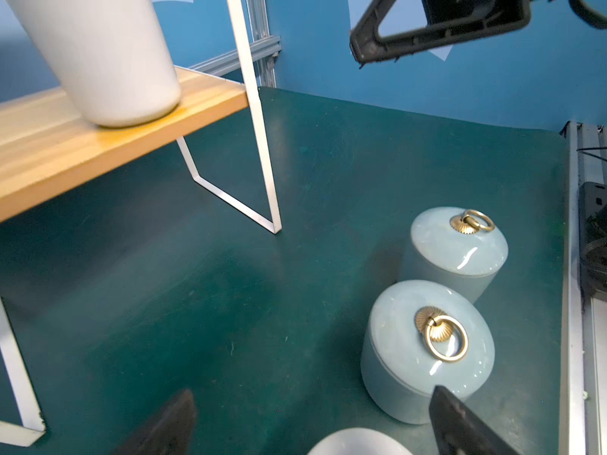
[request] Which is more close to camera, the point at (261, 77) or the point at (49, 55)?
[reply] The point at (49, 55)
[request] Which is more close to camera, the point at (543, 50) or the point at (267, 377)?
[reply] The point at (267, 377)
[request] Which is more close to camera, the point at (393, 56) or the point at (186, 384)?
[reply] The point at (393, 56)
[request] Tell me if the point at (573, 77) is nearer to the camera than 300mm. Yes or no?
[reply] No
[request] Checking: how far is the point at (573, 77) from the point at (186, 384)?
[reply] About 684mm
